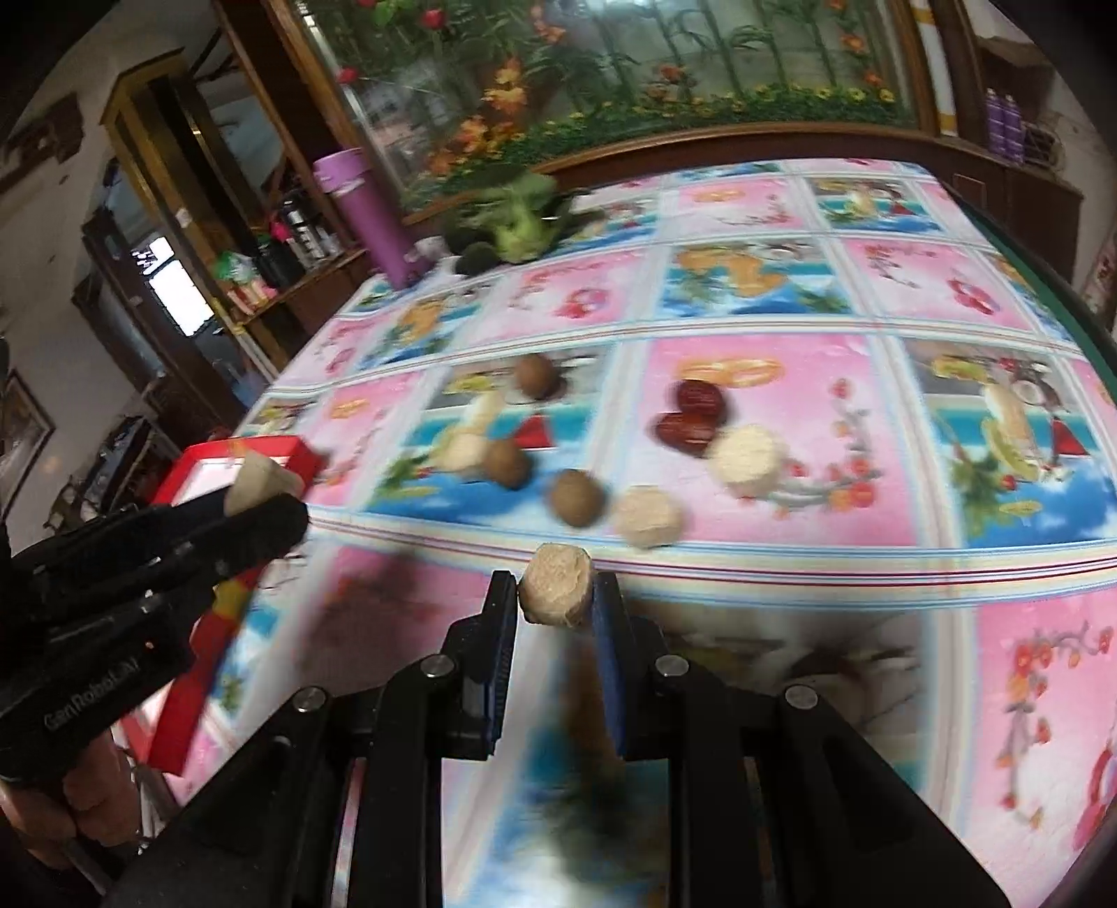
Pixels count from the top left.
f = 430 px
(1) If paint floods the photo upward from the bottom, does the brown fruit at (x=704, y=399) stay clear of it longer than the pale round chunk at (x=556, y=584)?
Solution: Yes
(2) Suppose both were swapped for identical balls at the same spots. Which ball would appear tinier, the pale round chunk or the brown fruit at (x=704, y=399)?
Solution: The brown fruit
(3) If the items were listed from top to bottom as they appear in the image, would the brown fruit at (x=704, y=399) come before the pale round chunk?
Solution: Yes
